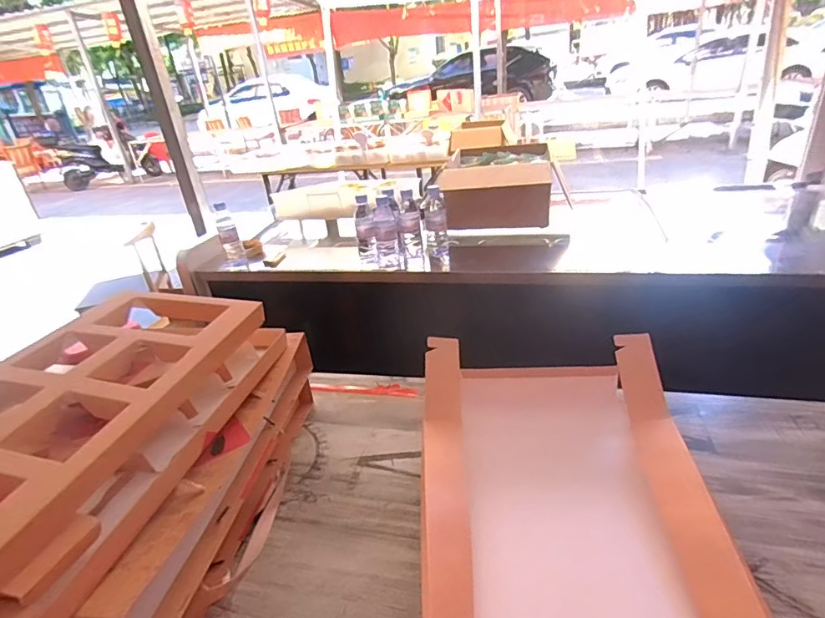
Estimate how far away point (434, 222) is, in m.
1.21
